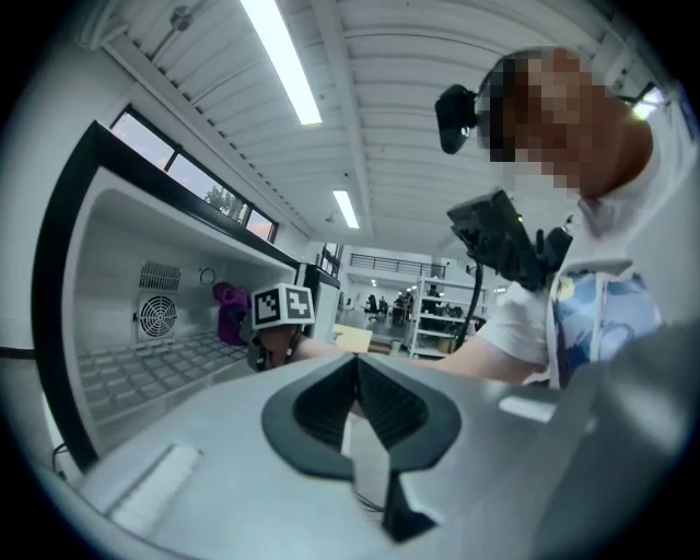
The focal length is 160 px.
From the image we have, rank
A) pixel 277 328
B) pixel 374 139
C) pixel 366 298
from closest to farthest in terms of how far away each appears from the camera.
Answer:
pixel 277 328 → pixel 374 139 → pixel 366 298

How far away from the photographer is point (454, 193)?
6.361 feet

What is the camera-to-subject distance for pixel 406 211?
270.3 centimetres

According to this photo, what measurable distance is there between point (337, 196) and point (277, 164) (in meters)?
1.017

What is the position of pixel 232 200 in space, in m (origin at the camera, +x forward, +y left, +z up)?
(2.298, 1.977, 1.243)

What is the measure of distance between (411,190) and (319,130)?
1.440 metres

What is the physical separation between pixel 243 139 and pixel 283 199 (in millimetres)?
1473

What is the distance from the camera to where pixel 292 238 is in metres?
3.706

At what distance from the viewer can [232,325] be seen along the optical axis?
289 mm

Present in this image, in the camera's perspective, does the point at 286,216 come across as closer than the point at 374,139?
No

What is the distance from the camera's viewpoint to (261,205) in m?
2.790

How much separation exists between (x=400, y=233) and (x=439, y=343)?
2569 millimetres

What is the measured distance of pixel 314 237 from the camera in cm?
424.4

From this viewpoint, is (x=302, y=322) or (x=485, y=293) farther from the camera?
(x=485, y=293)

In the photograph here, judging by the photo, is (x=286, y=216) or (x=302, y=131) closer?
(x=302, y=131)

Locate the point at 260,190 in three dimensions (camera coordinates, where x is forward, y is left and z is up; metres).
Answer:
(2.402, 1.497, 1.405)

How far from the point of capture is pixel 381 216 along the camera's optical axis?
297.0cm

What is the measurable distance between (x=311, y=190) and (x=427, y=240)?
275.2 cm

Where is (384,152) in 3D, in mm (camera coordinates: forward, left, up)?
(1575, -377, 1357)

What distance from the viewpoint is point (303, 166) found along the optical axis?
2007 millimetres

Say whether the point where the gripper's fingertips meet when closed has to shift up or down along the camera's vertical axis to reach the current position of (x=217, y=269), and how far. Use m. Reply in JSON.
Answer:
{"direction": "up", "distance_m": 0.065}

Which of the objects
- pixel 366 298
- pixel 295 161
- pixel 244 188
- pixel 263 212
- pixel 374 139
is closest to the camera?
pixel 374 139

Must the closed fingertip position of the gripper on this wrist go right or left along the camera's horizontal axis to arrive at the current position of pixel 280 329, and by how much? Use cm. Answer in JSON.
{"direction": "left", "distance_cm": 12.2}

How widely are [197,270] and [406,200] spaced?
8.859 feet

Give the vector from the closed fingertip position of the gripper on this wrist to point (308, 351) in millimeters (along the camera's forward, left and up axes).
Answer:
(132, 73, -68)

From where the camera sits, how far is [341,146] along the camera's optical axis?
1585mm

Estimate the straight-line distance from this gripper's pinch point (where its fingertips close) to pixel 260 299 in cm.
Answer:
21.1
